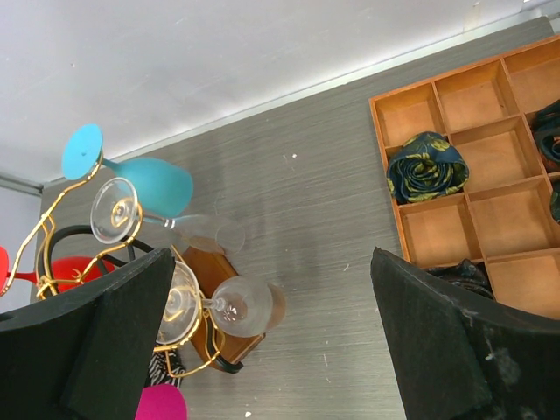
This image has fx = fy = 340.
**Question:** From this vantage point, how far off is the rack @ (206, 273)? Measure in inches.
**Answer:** Approx. 23.6 inches

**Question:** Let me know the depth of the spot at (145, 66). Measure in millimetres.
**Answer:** Approx. 545 millimetres

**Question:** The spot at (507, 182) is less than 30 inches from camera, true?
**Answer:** Yes

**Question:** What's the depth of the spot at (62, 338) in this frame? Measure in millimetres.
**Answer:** Approx. 73 millimetres

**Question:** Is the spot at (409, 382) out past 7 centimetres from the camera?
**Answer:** Yes

